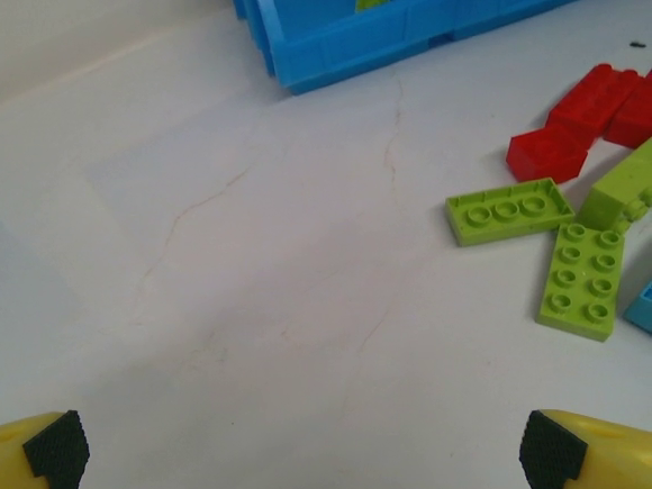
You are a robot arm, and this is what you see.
Relative to my gripper, is the long green brick seen at (618, 201) on the left or the right?
Options: left | right

right

To aim straight at the long green brick seen at (618, 201), how far up or down in the gripper frame should the gripper travel? No need to be exact.

6 millimeters up

